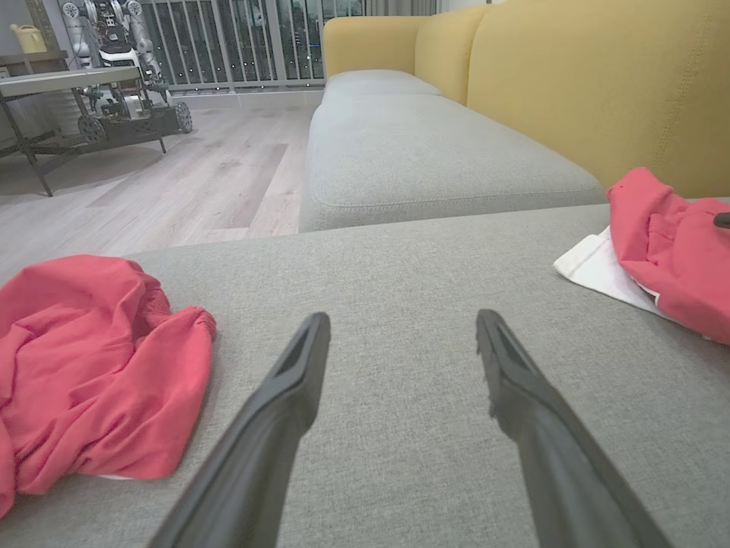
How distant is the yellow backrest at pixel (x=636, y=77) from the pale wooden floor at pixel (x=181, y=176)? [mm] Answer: 1909
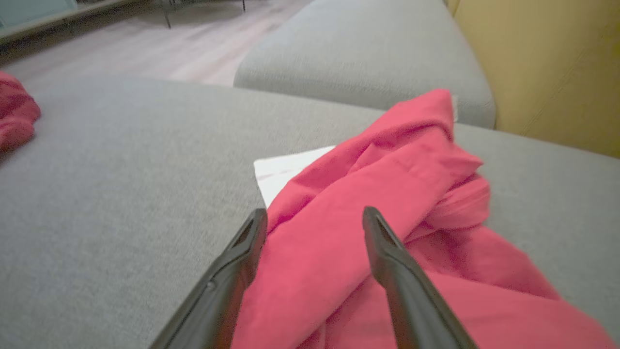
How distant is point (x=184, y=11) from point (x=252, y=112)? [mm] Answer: 2523
